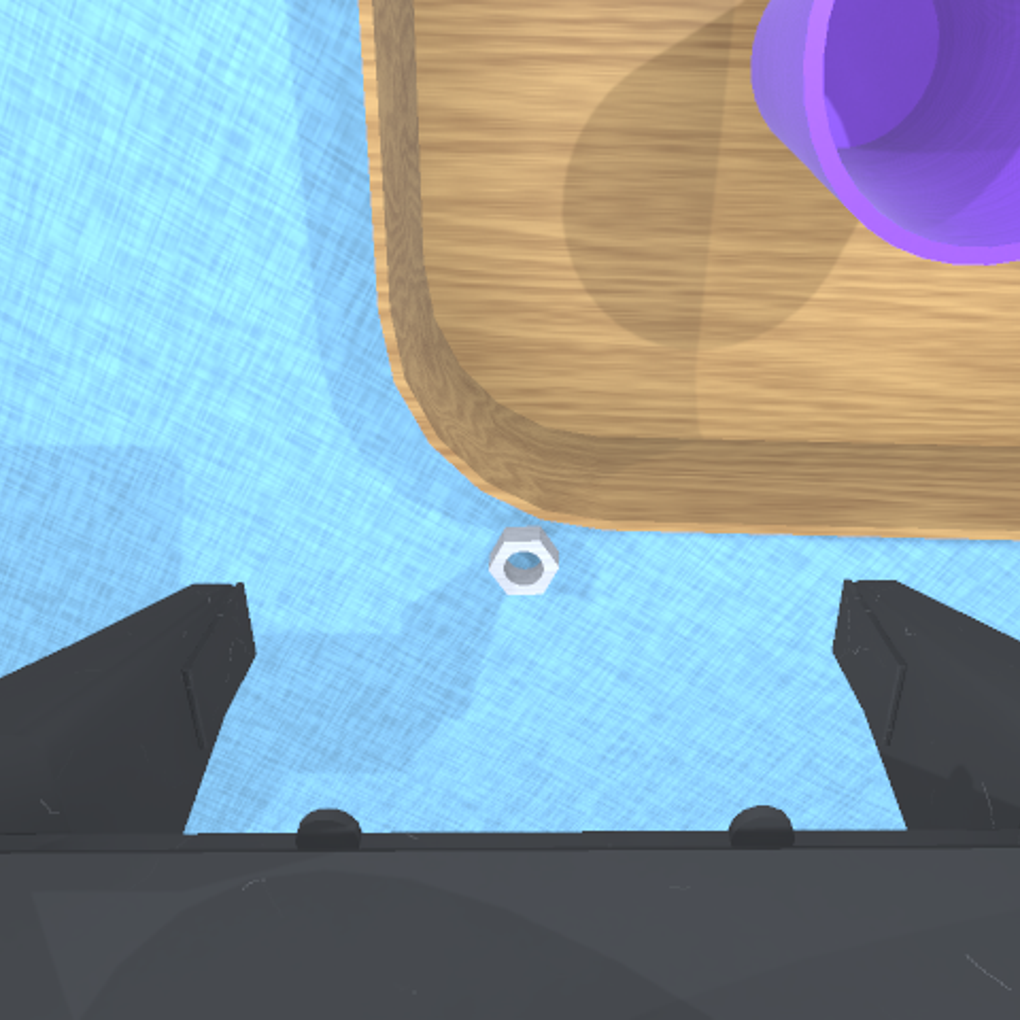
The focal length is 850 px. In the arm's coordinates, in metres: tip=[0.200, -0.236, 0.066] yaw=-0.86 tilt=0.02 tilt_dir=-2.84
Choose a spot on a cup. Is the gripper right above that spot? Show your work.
Cup: at (987, 111)
Where the gripper would land: (547, 340)
Offset right in the picture ≈ 0.094 m
Offset up in the picture ≈ 0.059 m
Picture right, in the arm's axes = (cos(yaw), sin(yaw)) = (cos(-0.86), sin(-0.86)) = (0.652, -0.758)
Picture up, in the arm's axes = (-sin(yaw), cos(yaw)) = (0.758, 0.652)
Move = offset right × picture right + offset up × picture up = 0.094 × (0.652, -0.758) + 0.059 × (0.758, 0.652) = (0.106, -0.033) m
Target = tip + move = (0.200, -0.236) + (0.106, -0.033) = (0.306, -0.269) m
Distance to move = √(0.106² + (-0.033)²) = 0.111 m
Lined up (within 0.02 m)? 0.111 ≥ 0.02, so no
